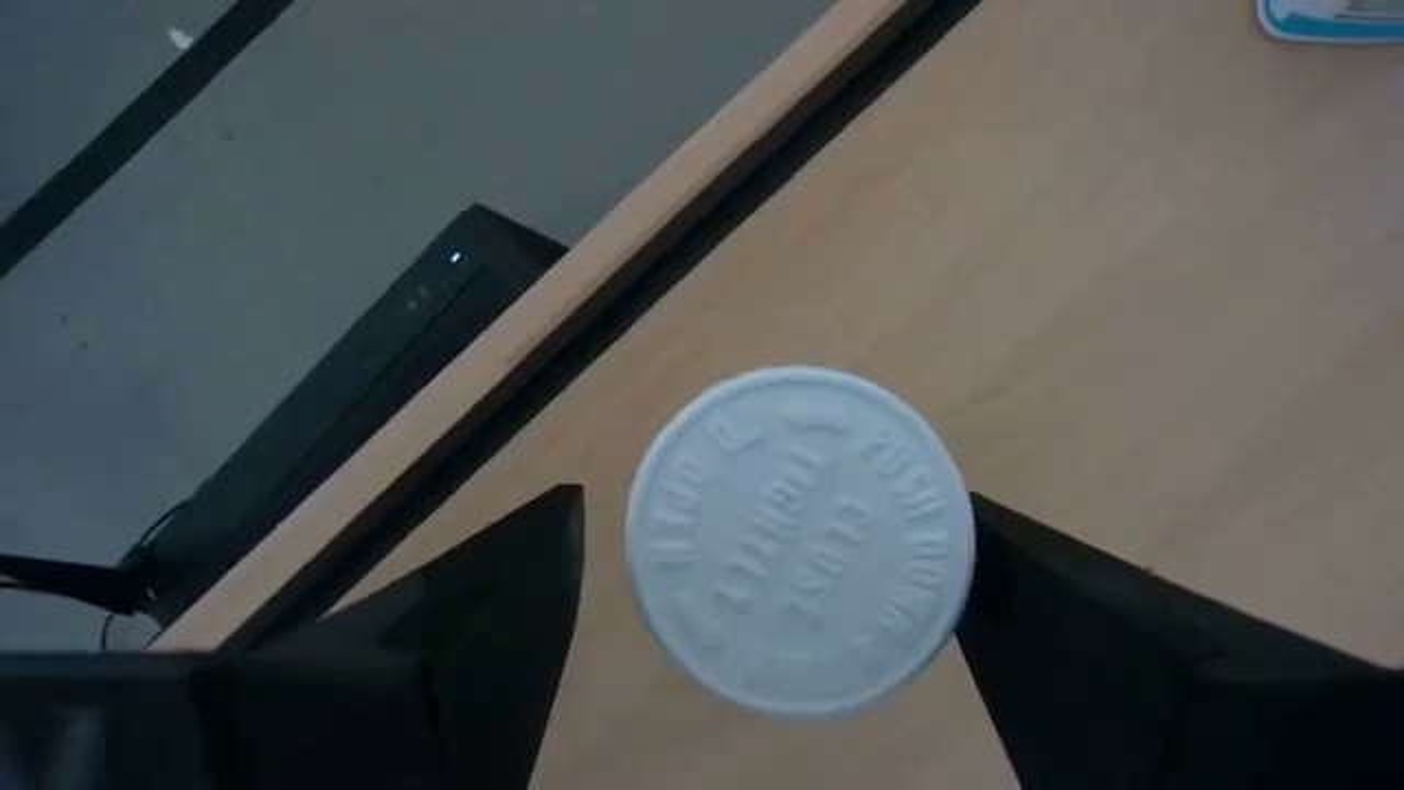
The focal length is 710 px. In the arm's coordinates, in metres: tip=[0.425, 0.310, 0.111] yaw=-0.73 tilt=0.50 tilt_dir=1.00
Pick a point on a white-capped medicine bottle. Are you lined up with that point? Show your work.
White-capped medicine bottle: at (801, 538)
Spot straight below the gripper: (772, 526)
Error right in the picture ≈ 0.003 m
Error up in the picture ≈ 0.000 m
Picture right, in the arm's axes = (cos(yaw), sin(yaw)) = (cos(-0.73), sin(-0.73)) = (0.745, -0.667)
Picture up, in the arm's axes = (-sin(yaw), cos(yaw)) = (0.667, 0.745)
Move = error right · picture right + error up · picture up = 0.003 · (0.745, -0.667) + 0.000 · (0.667, 0.745) = (0.002, -0.002) m
Target = tip + move = (0.425, 0.310) + (0.002, -0.002) = (0.427, 0.308) m
Length of the move = √(0.002² + (-0.002)²) = 0.003 m
Lined up (within 0.02 m)? 0.003 < 0.02, so yes
